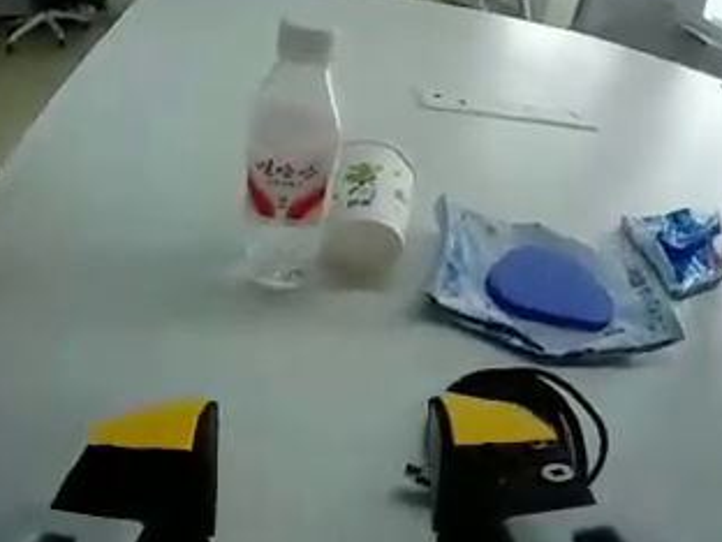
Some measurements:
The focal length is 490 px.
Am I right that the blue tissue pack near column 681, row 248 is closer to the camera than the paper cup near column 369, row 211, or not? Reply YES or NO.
NO

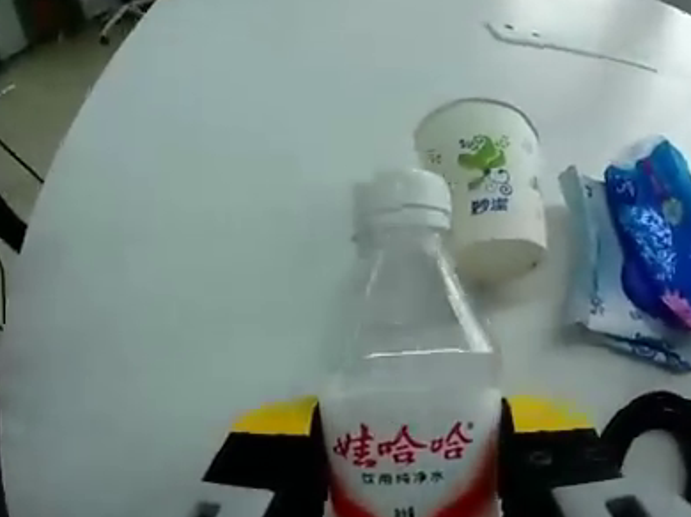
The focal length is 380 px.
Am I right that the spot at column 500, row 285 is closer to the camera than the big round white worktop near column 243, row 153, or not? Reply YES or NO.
YES

